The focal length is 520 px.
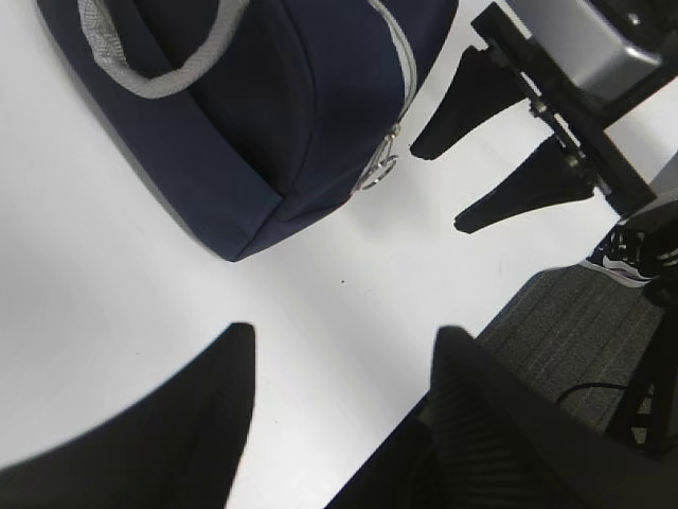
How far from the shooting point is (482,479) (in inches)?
3.53

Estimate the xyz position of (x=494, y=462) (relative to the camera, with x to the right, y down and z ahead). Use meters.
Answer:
(0.025, 0.037, 0.085)

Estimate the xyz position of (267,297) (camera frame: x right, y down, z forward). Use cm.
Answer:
(-5.2, 4.4, 37.8)

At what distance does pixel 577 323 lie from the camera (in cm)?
126.2

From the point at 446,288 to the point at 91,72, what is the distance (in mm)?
294

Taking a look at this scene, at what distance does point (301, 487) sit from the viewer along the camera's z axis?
1.148 feet

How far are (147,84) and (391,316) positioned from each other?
0.764ft

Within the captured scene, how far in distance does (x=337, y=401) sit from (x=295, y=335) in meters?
0.055

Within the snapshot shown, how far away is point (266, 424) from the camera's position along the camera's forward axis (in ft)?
1.166

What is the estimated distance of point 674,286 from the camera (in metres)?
1.245

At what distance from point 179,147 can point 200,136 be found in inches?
1.06

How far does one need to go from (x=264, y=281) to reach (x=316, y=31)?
0.704 ft

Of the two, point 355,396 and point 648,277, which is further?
point 648,277

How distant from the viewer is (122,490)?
0.224 feet

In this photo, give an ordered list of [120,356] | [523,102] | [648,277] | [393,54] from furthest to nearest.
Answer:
[648,277] → [523,102] → [120,356] → [393,54]

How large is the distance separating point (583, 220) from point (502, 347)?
2.613 feet

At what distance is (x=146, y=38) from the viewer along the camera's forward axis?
10.63 inches

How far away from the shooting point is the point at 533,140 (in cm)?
47.5

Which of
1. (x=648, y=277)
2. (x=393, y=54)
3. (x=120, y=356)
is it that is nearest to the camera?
(x=393, y=54)

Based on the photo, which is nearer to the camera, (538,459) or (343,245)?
(538,459)

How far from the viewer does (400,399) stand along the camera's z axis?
381 mm

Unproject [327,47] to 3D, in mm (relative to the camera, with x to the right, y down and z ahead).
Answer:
(-4, -75, 208)
